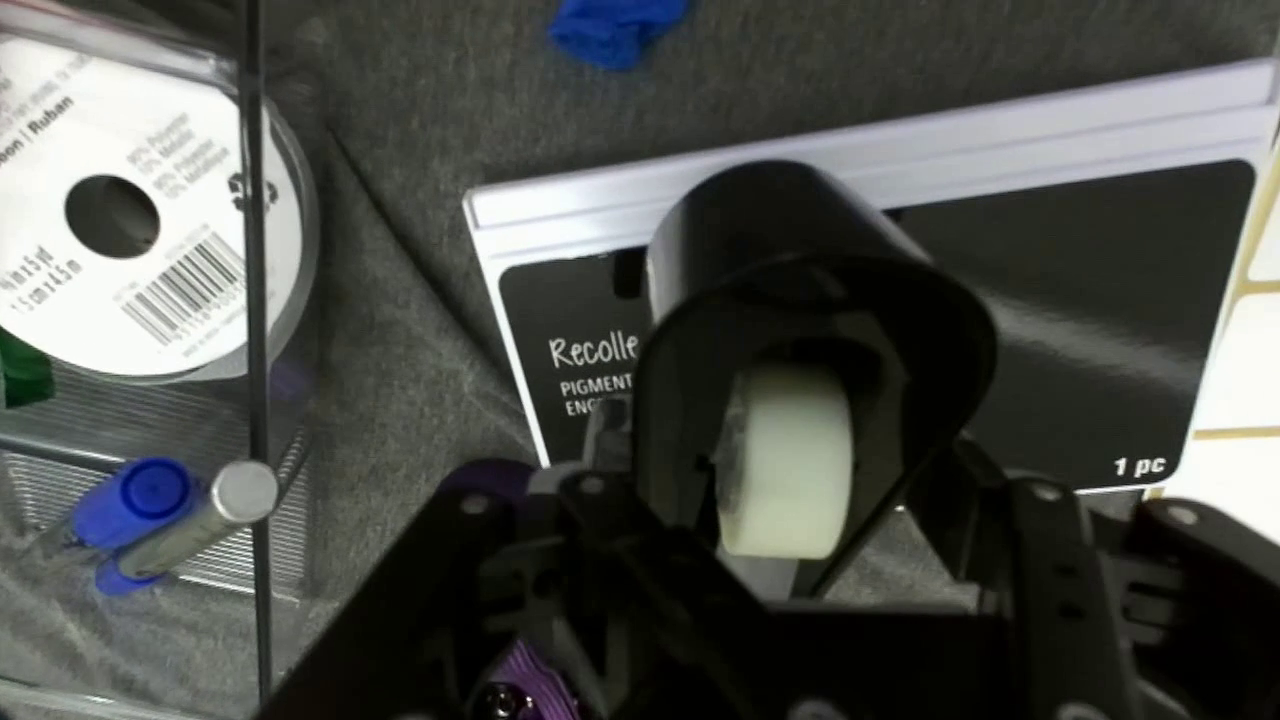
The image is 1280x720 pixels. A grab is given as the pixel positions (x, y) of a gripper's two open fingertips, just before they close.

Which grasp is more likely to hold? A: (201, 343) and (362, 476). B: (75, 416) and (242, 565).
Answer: B

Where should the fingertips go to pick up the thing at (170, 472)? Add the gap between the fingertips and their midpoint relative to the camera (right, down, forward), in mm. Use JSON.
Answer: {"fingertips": [[68, 451], [218, 563]], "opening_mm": 52, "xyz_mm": [-146, 43, 218]}

